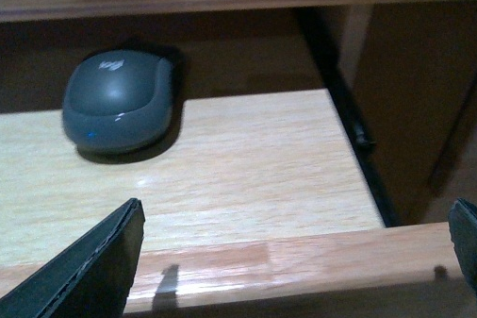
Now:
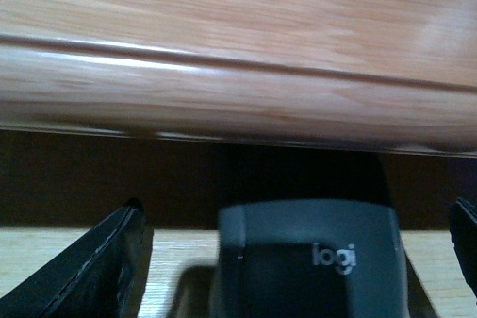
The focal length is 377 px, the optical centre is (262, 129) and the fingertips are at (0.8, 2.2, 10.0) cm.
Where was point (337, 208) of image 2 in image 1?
[123, 51]
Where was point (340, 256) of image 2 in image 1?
[114, 63]
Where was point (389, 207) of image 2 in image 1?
[163, 58]
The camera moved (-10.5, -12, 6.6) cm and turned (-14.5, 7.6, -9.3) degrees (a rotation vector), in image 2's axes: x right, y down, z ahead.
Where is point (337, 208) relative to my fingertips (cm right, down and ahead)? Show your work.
Match in image 1: (123, 51)
Lens distortion: small
Without the rotation = (123, 51) rotated by (14.5, -7.6, 9.3) degrees = (71, -96)
Disparity in y = -96 - 208 = -304 px
Pixels from centre = -96 - 129 = -225 px
Depth = (focal length · move down - pixels from centre · move ahead) / disparity = (377 · (-12) - (-225) · 6.6) / (-304) = (-4524 - (-1485)) / (-304) = -3039 / (-304) = 10.0 cm
Right of the camera = (x - centre x) · depth / focal length = (337 - 262) · 10.0 / 377 = 2.0 cm
Down from the camera = (y - centre y) · depth / focal length = (208 - 129) · 10.0 / 377 = 2.1 cm
Offset = (right, down, depth) - fingertips = (2.0, 2.1, 10.0) - (0.8, 2.2, 10.0) = (1.2, -0.1, 0.0) cm
If I closed now, would that point be between the fingertips? yes
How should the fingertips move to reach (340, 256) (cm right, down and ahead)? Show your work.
Match in image 1: (114, 63)
Lens distortion: small
Without the rotation = (114, 63) rotated by (14.5, -7.6, 9.3) degrees = (59, -83)
Disparity in y = -83 - 256 = -339 px
Pixels from centre = -83 - 129 = -212 px
Depth = (focal length · move down - pixels from centre · move ahead) / disparity = (377 · (-12) - (-212) · 6.6) / (-339) = (-4524 - (-1399.2)) / (-339) = -3124.8 / (-339) = 9.2 cm
Right of the camera = (x - centre x) · depth / focal length = (340 - 262) · 9.2 / 377 = 1.9 cm
Down from the camera = (y - centre y) · depth / focal length = (256 - 129) · 9.2 / 377 = 3.1 cm
Offset = (right, down, depth) - fingertips = (1.9, 3.1, 9.2) - (0.8, 2.2, 10.0) = (1.1, 0.9, -0.8) cm
If I closed now, would that point be between the fingertips? yes
